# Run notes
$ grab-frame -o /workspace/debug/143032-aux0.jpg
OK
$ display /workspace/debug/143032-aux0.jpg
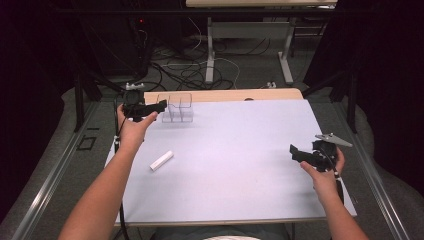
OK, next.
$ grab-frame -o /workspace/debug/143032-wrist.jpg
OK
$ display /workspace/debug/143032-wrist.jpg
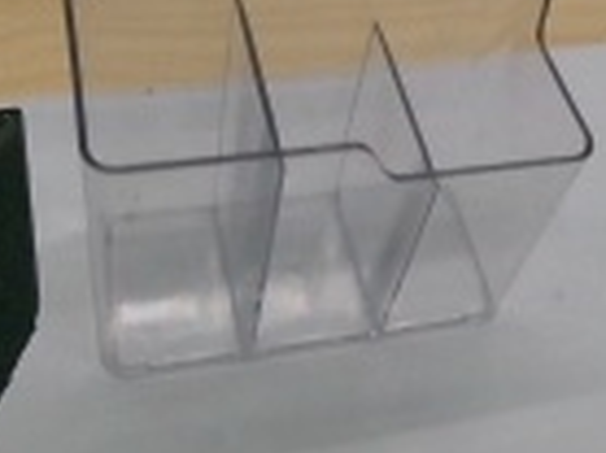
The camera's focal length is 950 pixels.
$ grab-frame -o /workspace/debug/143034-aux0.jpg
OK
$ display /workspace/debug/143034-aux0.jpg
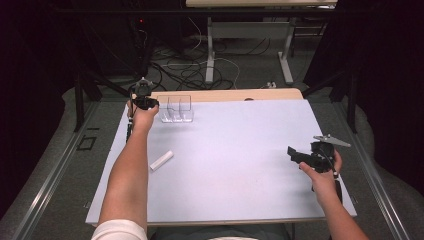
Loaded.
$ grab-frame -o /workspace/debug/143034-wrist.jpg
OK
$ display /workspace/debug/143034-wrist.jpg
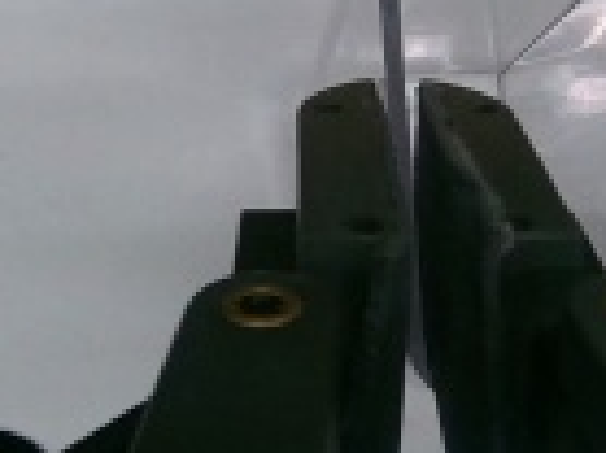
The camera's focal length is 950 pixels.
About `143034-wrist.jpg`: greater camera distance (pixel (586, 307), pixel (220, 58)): pixel (220, 58)
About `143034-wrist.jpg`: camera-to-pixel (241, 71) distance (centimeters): 20.6
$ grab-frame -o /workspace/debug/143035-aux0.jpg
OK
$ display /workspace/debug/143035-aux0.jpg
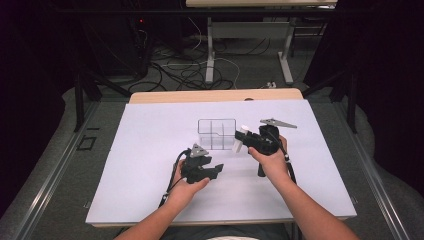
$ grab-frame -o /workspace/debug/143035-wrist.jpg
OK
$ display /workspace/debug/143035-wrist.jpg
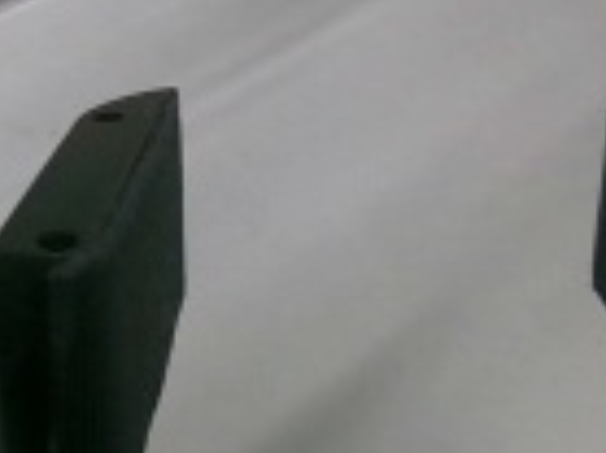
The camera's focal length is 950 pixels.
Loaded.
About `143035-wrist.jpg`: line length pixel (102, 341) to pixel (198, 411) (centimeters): 6.9
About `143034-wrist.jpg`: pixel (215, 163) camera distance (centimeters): 20.0
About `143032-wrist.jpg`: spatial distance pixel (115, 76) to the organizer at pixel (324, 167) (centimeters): 7.3
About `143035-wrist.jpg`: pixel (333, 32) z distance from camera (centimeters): 18.6
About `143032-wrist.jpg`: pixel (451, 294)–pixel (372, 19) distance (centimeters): 8.7
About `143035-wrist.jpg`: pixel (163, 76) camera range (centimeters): 17.4
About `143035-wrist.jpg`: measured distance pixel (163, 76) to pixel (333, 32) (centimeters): 3.6
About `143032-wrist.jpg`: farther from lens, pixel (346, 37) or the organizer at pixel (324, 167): pixel (346, 37)
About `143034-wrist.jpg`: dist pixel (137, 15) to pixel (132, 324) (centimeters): 6.9
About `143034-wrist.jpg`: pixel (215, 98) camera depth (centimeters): 20.4
